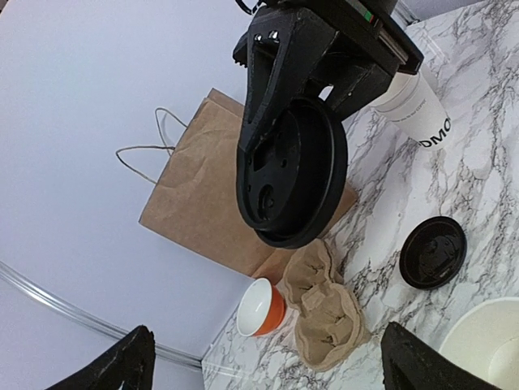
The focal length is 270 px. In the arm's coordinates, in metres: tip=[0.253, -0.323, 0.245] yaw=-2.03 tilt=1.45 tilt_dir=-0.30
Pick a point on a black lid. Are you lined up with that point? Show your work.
Black lid: at (433, 253)
Spot straight below the gripper: (464, 375)
Gap right in the image ≈ 0.023 m (as if seen from straight overhead; perspective puts the point's pixel left of the landing spot)
Gap up in the image ≈ 0.147 m
Image right, in the arm's axes = (cos(yaw), sin(yaw)) = (cos(-2.03), sin(-2.03)) = (-0.443, -0.896)
Image up, in the arm's axes = (-sin(yaw), cos(yaw)) = (0.896, -0.443)
Move = gap right · image right + gap up · image up = 0.023 · (-0.443, -0.896) + 0.147 · (0.896, -0.443) = (0.122, -0.086) m
New position = tip + move = (0.253, -0.323) + (0.122, -0.086) = (0.375, -0.409) m
Distance to move = √(0.122² + (-0.086)²) = 0.149 m
Lined up (within 0.02 m)? 0.149 ≥ 0.02, so no
